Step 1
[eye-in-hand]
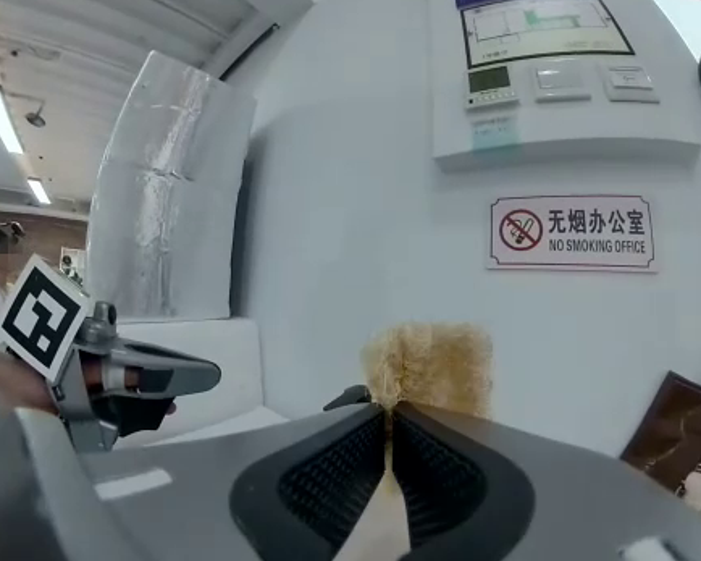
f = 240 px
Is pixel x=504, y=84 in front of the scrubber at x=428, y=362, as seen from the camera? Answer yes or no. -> No.
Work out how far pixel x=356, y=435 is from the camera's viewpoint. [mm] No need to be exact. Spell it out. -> Eighty-five millimetres.
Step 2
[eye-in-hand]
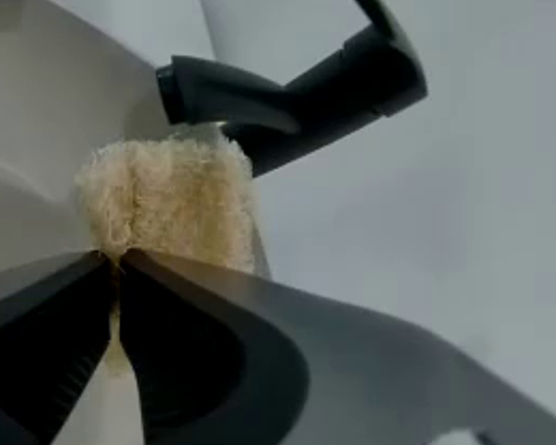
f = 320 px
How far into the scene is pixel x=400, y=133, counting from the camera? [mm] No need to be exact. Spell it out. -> Two hundred thirty-eight millimetres.
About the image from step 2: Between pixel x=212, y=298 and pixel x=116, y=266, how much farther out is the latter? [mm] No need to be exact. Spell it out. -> Twenty-two millimetres.
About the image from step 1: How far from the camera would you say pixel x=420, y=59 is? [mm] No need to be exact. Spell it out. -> Four hundred seventeen millimetres.
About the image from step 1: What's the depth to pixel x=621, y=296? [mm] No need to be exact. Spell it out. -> Two hundred six millimetres.
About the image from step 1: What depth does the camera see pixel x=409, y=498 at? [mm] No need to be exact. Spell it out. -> Eighty-four millimetres.
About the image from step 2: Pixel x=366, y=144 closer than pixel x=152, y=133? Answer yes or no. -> No.
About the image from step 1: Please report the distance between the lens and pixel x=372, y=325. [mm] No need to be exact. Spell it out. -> Four hundred forty-eight millimetres.
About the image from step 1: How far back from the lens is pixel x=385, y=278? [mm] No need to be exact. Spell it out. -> Four hundred forty millimetres.
